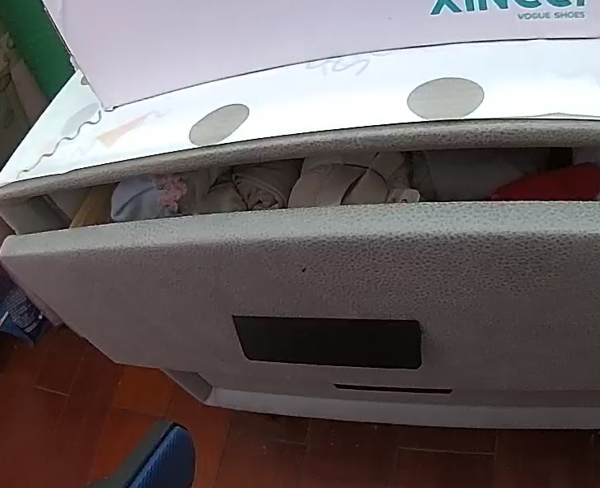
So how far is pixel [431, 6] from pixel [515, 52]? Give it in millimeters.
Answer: 44 millimeters
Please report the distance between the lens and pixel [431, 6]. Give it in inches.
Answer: 8 inches
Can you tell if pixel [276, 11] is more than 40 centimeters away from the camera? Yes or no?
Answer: no
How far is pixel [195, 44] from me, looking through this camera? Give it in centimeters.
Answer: 25 centimeters
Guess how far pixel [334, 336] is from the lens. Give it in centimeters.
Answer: 26 centimeters
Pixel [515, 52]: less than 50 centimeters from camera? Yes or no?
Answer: yes
